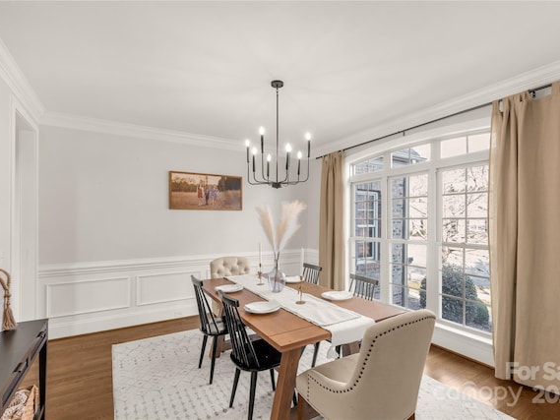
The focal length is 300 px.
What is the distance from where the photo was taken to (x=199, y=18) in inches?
72.4

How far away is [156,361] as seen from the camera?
3.02m

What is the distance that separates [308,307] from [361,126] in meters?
2.61

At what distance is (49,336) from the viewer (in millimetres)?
3593

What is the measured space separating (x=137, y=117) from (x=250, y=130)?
1.40 metres

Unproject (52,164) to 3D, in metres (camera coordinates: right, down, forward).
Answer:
(-2.71, -0.54, 3.68)

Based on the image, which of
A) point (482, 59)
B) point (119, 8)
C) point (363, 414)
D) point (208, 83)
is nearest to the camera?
point (363, 414)

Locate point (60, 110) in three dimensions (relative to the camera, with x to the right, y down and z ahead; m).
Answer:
(-2.52, -1.14, 3.55)

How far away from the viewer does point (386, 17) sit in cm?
178

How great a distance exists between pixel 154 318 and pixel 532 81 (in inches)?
194

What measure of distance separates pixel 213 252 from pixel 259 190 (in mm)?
1246

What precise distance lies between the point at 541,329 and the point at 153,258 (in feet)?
14.1

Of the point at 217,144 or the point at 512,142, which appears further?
the point at 217,144

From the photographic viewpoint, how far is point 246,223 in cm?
486

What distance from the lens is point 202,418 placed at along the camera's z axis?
2.15m

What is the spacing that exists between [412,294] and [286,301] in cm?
205

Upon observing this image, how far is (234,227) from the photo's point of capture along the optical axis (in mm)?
4777

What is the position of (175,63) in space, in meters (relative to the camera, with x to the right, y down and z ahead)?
(-0.82, -1.15, 2.39)

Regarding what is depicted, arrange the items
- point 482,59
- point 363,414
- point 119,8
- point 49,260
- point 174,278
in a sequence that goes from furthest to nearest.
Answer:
1. point 174,278
2. point 49,260
3. point 482,59
4. point 119,8
5. point 363,414

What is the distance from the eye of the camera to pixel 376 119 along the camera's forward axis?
3634mm

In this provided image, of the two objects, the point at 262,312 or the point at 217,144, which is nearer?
the point at 262,312

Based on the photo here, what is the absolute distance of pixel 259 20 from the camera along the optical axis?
6.02 ft
